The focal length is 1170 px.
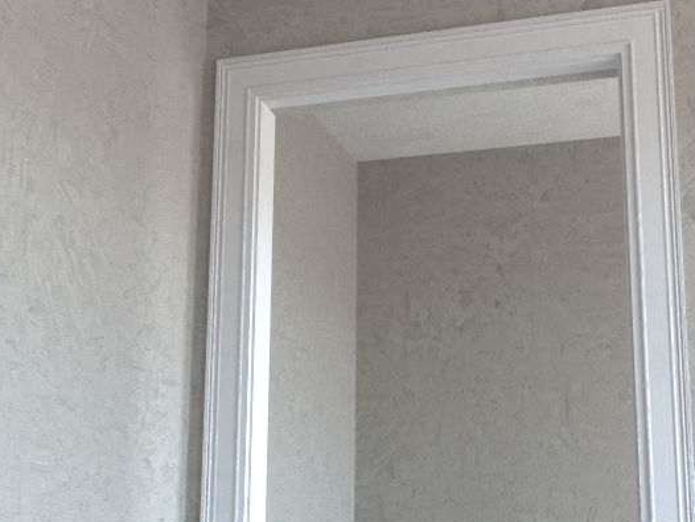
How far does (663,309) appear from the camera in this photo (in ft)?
14.5

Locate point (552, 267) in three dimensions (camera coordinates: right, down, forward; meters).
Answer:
(1.22, 0.04, 7.01)

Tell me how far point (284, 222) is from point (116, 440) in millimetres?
2153

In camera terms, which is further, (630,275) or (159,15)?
(159,15)

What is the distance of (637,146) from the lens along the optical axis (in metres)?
4.59

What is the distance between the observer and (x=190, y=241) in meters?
5.05

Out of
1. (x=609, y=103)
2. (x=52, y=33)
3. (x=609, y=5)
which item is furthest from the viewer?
(x=609, y=103)

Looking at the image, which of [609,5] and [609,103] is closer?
[609,5]

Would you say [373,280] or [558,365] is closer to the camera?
[558,365]

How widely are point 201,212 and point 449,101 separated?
2.00 meters

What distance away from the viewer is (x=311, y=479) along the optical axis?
632cm

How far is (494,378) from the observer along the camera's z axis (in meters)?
6.95

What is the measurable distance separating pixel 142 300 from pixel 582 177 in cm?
341

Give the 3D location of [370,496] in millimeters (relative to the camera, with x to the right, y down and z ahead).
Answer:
(139, 1416, 7002)

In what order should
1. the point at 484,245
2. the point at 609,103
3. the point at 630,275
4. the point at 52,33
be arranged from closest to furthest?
the point at 52,33, the point at 630,275, the point at 609,103, the point at 484,245

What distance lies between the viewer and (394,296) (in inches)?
286

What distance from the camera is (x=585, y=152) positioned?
7121 mm

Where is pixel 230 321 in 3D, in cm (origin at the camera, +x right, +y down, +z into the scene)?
(-50, 26, 494)

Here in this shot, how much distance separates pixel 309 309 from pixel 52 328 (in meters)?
2.68

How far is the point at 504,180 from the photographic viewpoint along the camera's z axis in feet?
23.7

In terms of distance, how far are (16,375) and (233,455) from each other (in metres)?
1.31

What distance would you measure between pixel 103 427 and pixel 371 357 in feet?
10.4

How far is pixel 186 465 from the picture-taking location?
486 cm
